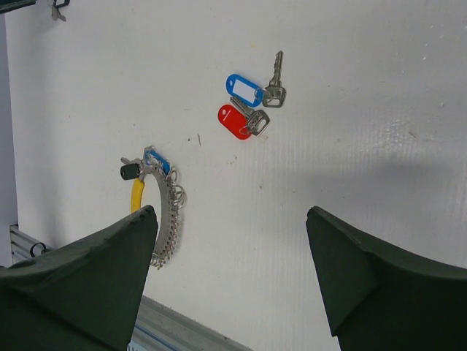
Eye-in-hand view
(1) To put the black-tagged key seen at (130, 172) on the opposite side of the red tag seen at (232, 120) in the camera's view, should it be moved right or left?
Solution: right
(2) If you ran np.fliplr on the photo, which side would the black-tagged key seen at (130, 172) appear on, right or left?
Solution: right
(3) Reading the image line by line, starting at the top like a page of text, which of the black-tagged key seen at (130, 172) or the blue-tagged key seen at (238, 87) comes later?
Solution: the black-tagged key
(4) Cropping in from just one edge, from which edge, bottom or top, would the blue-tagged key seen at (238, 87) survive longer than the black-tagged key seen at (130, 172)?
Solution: bottom
